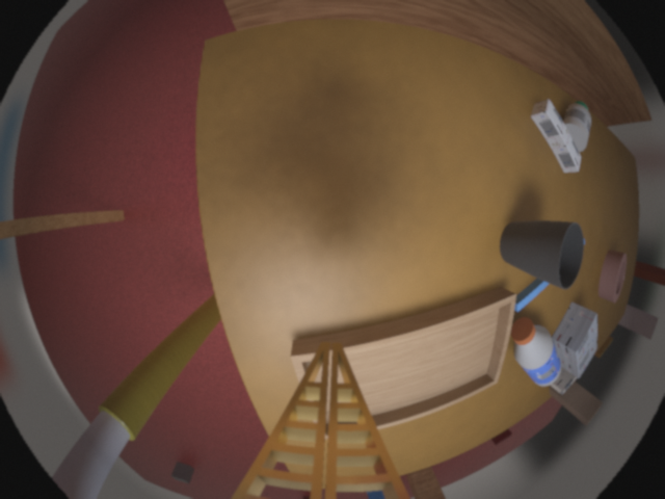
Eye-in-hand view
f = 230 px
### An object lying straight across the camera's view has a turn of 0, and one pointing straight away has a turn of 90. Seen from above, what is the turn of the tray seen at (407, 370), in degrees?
9°.

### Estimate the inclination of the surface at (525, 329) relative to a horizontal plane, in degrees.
89°.

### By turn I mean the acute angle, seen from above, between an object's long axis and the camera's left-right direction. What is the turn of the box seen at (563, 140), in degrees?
36°.

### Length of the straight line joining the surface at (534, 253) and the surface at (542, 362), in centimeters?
16.1 centimeters.

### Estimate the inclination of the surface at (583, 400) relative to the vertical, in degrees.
0°.

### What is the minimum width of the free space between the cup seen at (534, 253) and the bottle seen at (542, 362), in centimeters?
5.9 centimeters.

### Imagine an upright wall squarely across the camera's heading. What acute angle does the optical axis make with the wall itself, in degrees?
11°.

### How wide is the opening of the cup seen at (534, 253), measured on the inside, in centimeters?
5.6 centimeters.

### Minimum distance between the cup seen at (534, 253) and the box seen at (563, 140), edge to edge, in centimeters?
13.4 centimeters.

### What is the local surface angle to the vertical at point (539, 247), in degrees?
3°.

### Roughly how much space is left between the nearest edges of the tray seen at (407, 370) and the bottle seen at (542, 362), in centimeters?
0.7 centimeters.

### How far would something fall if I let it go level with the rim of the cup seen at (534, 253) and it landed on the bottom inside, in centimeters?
7.7 centimeters.

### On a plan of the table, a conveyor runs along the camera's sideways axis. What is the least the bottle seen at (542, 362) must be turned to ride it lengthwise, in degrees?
39°.

